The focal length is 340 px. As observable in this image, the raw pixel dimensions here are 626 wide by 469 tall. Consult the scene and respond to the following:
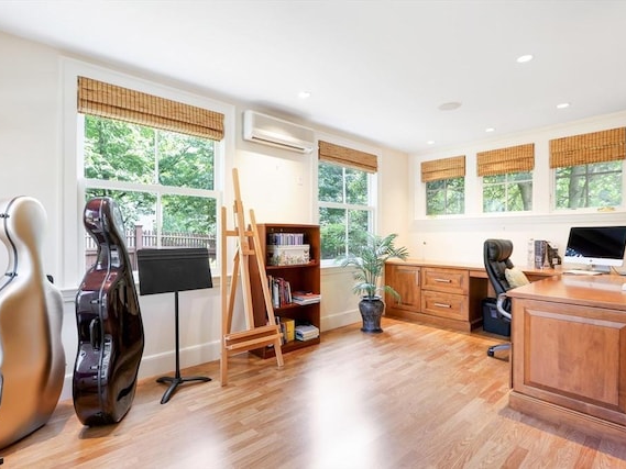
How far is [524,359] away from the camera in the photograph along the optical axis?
85.6 inches

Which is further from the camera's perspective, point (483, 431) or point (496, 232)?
point (496, 232)

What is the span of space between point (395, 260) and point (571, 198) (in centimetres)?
219

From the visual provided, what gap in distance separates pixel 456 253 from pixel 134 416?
4.16m

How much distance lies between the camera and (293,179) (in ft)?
12.4

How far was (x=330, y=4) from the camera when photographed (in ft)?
6.18

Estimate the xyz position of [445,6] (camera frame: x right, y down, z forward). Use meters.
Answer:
(0.74, -1.28, 1.87)

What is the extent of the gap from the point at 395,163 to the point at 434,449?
4.00m

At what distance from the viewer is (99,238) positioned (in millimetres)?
2122

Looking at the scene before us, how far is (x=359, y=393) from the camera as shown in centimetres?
243

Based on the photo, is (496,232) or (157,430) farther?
(496,232)

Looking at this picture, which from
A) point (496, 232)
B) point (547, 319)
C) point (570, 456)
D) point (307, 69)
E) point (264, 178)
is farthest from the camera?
point (496, 232)

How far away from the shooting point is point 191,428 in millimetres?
2021

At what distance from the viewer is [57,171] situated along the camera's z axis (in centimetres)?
241

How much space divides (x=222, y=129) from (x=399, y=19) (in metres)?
1.84

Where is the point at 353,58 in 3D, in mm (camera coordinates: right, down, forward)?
(301, -1293, 2470)

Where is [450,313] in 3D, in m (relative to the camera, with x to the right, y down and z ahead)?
(1.66, 0.95, 4.04)

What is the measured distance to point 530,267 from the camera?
3872 mm

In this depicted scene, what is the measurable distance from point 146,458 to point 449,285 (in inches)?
136

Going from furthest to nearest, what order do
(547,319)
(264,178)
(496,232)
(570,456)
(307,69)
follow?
1. (496,232)
2. (264,178)
3. (307,69)
4. (547,319)
5. (570,456)

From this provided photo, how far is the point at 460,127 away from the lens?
13.2ft

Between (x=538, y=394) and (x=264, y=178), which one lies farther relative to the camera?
(x=264, y=178)

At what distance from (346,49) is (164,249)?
6.35ft
